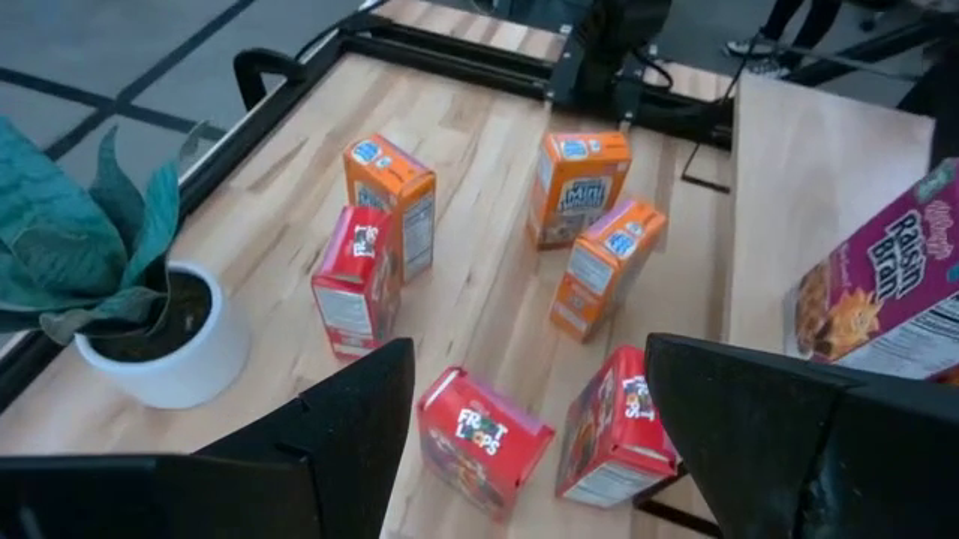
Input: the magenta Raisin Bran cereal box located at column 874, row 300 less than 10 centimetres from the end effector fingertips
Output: nope
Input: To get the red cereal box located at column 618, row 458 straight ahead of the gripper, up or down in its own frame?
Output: down
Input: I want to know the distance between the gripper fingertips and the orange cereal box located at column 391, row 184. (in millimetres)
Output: 308
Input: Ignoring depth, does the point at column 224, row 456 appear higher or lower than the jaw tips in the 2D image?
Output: lower
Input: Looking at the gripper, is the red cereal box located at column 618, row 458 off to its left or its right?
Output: right
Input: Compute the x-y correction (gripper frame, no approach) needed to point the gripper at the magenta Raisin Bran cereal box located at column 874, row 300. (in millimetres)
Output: right: 190, down: 41
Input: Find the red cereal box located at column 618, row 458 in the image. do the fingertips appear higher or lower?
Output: higher
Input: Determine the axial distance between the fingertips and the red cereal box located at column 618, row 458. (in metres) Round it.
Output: 0.14
